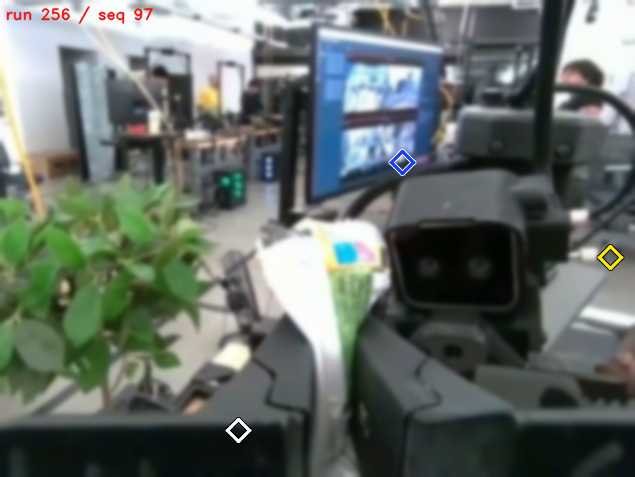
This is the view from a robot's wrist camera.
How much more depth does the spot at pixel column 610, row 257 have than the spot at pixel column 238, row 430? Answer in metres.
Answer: ~4.491 m.
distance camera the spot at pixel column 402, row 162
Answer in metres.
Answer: ~1.545 m.
